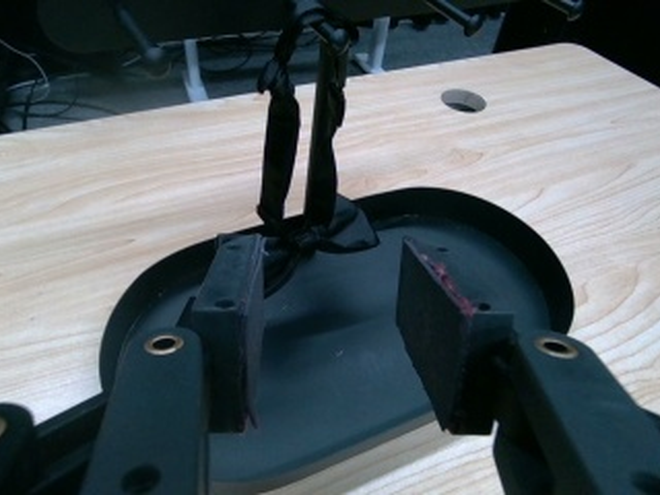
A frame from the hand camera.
If you measured straight from the surface at (252, 81) to the surface at (353, 372) with a ruler, what would you get in cm? Digits only.
166.7
What's the length of the vector from the surface at (630, 295) to the surface at (504, 370) in cm? Digits only.
32.5
Camera-to-surface at (347, 201) range in cm? Digits only.
28.5
Of the surface at (252, 81) and the surface at (504, 370), which sits deeper in the scene?
surface at (252, 81)
